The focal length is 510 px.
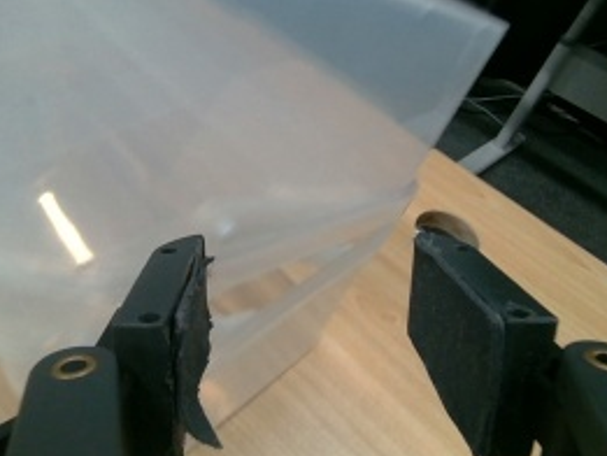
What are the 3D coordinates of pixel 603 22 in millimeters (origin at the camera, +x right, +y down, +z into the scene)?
(806, -555, 1424)

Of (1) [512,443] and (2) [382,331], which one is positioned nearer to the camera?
(1) [512,443]

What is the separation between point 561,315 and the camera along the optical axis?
35.1 centimetres

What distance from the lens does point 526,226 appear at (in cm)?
40.7

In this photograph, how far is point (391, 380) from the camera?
28.3 centimetres

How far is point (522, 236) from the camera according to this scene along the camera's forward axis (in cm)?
39.9

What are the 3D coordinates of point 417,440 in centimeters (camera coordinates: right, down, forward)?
(5.8, 11.0, 26.3)

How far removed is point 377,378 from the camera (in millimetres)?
282

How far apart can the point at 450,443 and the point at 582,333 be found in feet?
0.457

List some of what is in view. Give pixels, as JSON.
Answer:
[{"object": "box wall", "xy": [66, 133]}]

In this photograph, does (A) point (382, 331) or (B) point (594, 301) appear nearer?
(A) point (382, 331)

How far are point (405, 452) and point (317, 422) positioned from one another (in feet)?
0.154

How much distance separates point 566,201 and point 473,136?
347 millimetres

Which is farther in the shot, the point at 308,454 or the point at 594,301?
the point at 594,301

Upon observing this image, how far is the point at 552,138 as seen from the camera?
181.8 centimetres

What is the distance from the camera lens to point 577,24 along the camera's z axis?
1.363 meters

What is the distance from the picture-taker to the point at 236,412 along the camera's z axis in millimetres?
248

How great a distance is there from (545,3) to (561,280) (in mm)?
1613
